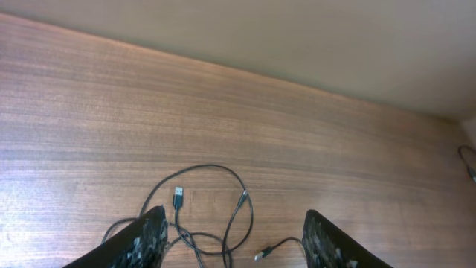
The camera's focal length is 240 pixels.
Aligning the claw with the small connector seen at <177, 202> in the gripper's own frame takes 9.4 cm to the left and 18.5 cm down.
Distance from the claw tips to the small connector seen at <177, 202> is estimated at 30.0 cm.
